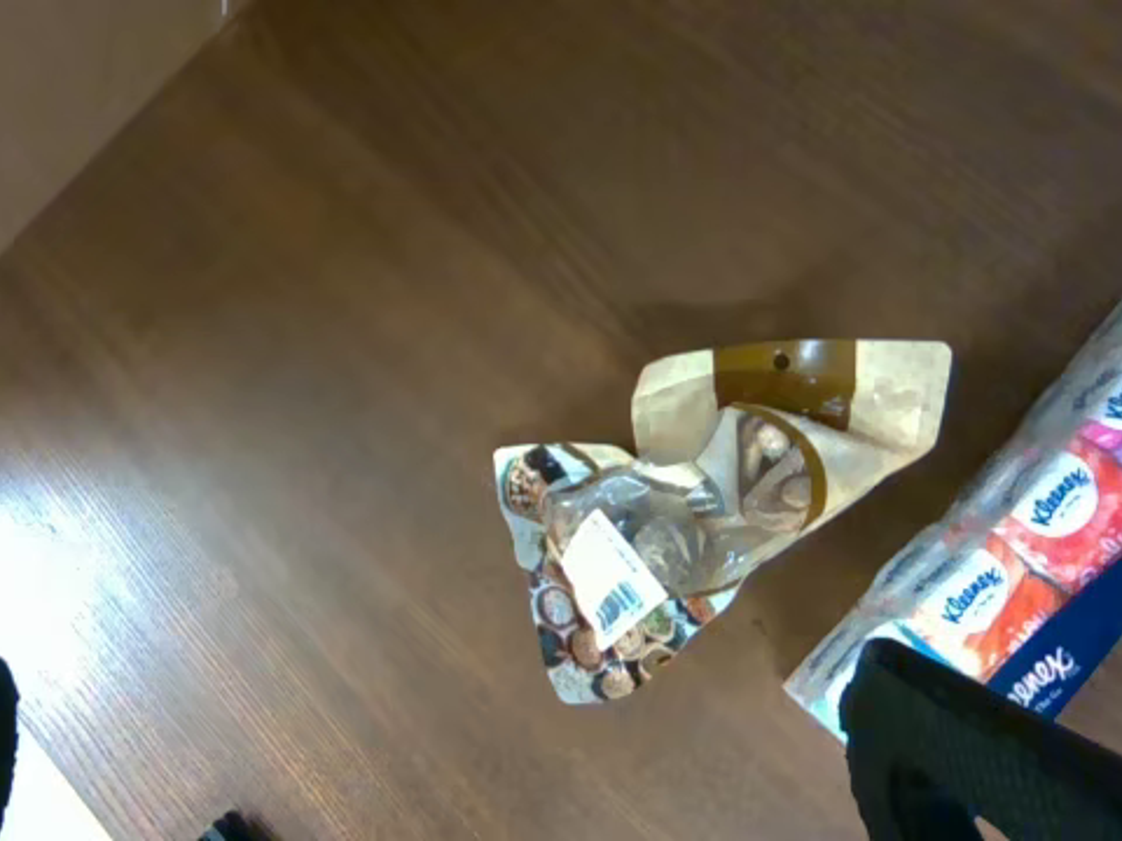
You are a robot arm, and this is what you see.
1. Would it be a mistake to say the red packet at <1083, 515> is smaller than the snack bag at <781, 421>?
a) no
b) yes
a)
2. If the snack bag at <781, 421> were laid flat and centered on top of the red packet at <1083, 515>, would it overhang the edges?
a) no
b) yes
b)
